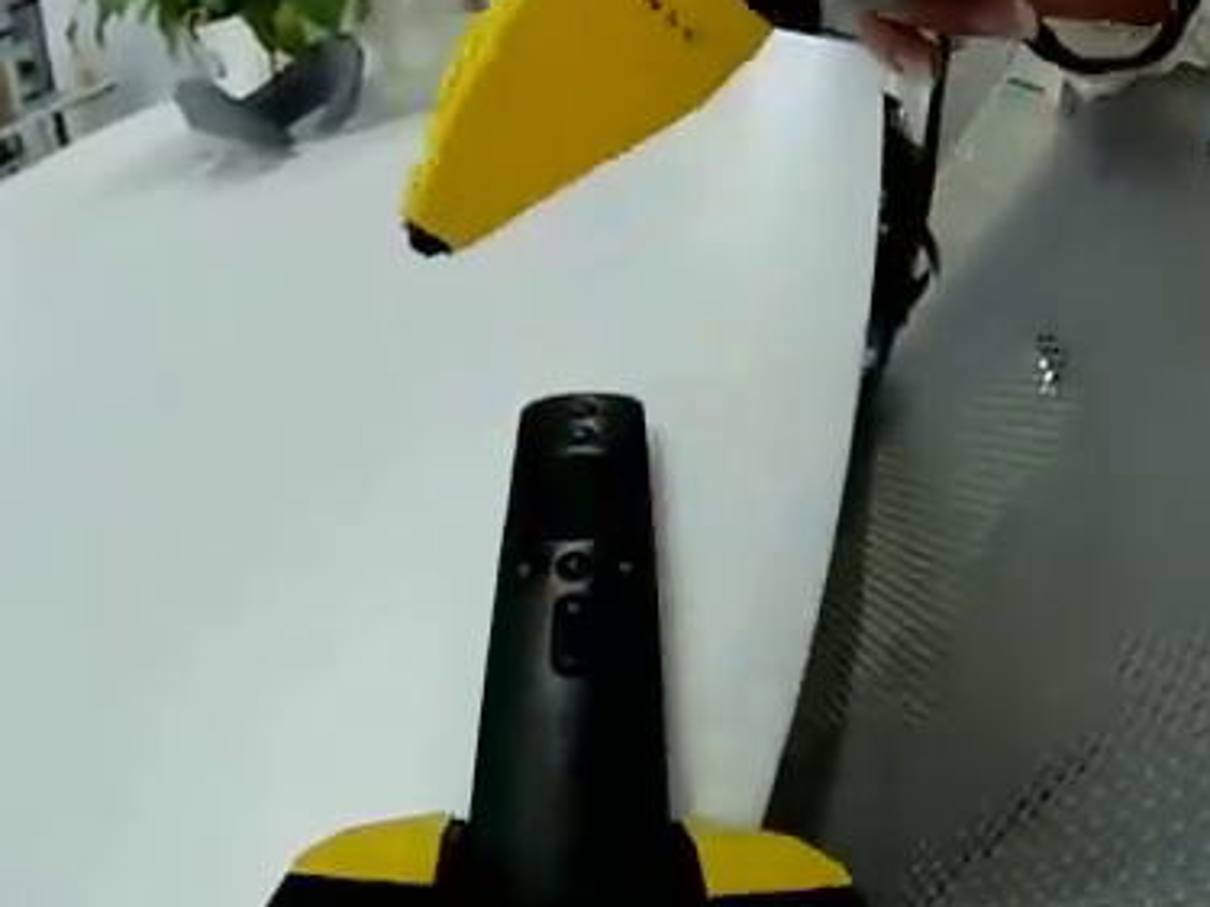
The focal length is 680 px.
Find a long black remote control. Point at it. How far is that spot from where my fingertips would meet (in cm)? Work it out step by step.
Where the fingertips would meet: pixel (563, 740), depth ≈ 12.4 cm
Long black remote control: pixel (566, 840), depth ≈ 10.5 cm
Forward = object depth − fingertip depth = 10.5 − 12.4 = -1.9 cm
Right of the fingertips ≈ 0.1 cm
Down from the fingertips ≈ 1.2 cm
Distance = √(forward² + right² + down²) = √((-1.9)² + 0.1² + 1.2²) = 2.2 cm
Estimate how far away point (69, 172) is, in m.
0.590
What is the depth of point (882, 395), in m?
0.221
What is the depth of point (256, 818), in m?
0.125
